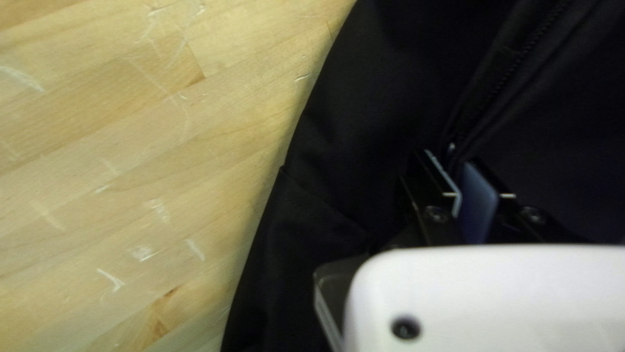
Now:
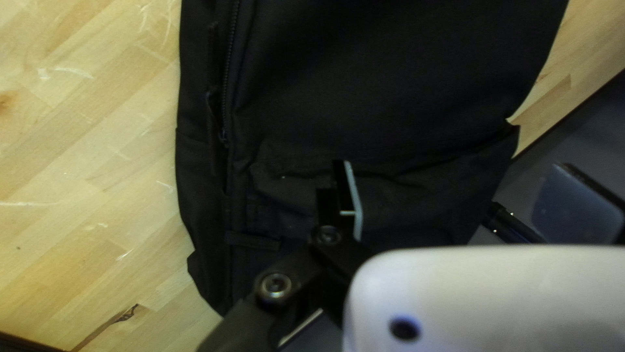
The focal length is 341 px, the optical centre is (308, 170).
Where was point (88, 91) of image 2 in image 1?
[27, 110]
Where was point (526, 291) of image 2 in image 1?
on the gripper
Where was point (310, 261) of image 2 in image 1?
on the gripper
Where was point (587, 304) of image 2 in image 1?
on the gripper
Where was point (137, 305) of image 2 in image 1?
out of view
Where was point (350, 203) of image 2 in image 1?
on the gripper
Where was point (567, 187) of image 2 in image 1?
on the gripper
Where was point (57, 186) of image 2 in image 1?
out of view
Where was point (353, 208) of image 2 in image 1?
on the gripper
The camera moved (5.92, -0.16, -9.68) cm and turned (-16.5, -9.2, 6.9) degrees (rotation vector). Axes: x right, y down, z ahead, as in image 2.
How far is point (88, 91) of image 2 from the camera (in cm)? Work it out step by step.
Same point in image 1: (27, 110)
Lens distortion: small
Without the rotation = (27, 110) rotated by (16.5, 9.2, -6.9) degrees = (81, 45)
Parallax in y = 45 - 91 = -46 px
Pixels from centre = 45 - 170 = -125 px
Depth = (focal length · move down - pixels from centre · move ahead) / parallax = (341 · (-0.16) - (-125) · (-9.68)) / (-46) = (-54.56 - 1210) / (-46) = -1264.56 / (-46) = 27.5 cm
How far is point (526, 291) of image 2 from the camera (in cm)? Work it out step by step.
Same point in image 1: it moves with the camera, so can't triangulate
Depth by eye ≈ 6.9 cm
